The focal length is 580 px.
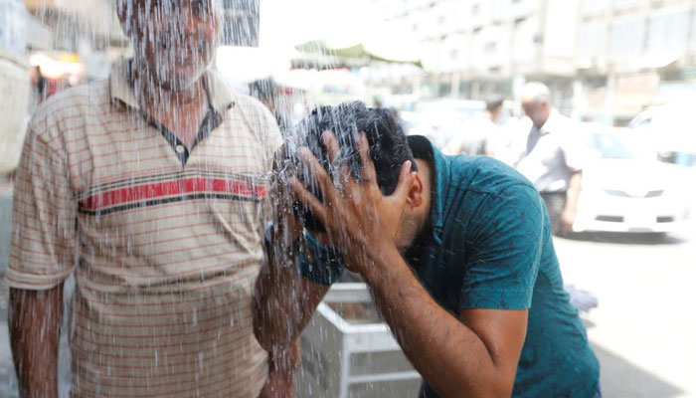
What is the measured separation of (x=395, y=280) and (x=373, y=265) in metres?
0.05

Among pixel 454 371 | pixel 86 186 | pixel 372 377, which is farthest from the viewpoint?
pixel 372 377

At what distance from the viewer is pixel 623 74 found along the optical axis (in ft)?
111

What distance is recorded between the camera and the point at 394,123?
139 centimetres

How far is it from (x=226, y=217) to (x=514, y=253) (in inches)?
37.3

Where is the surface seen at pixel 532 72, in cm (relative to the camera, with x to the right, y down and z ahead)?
(1312, -902, 4125)

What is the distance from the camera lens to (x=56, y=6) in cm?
600

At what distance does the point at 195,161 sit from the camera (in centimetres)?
179

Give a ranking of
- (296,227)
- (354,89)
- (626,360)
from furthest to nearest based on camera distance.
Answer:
1. (354,89)
2. (626,360)
3. (296,227)

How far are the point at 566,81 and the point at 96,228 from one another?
41.9 m

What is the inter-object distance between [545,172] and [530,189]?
4113 mm

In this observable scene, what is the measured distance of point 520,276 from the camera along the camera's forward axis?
1263 millimetres

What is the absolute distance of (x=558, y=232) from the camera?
18.3 feet

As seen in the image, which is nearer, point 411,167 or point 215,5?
point 411,167

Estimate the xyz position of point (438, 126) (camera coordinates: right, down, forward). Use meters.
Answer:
(2.69, -2.13, 17.11)

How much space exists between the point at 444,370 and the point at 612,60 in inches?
1503

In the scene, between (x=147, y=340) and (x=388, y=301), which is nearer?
(x=388, y=301)

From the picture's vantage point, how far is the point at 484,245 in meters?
1.30

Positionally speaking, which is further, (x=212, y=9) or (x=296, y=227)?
(x=212, y=9)

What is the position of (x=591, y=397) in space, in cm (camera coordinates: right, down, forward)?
(64, 52, 153)

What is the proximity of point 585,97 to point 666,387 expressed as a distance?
118 ft

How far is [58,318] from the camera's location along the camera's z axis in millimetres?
1770

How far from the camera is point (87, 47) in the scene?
1263cm
